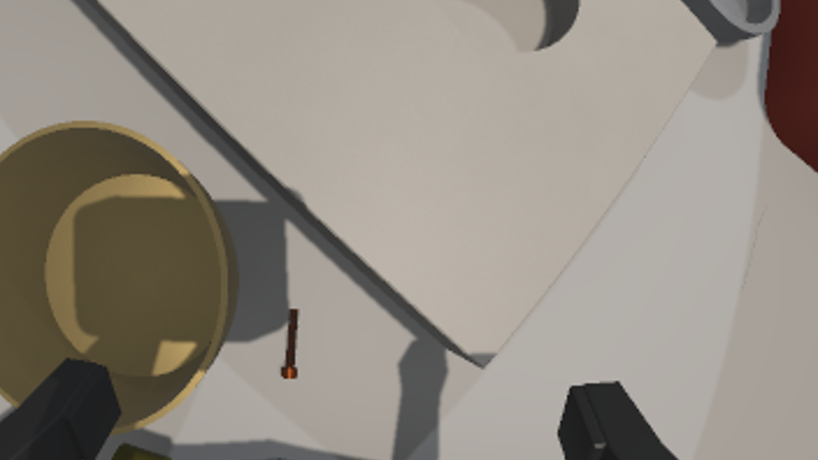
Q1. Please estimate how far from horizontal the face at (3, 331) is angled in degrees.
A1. 88

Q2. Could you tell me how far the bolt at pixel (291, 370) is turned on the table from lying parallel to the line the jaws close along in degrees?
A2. 86

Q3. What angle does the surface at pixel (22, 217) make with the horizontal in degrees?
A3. 85

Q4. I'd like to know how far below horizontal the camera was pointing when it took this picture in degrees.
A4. 78

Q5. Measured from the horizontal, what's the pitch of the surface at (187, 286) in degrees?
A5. 0

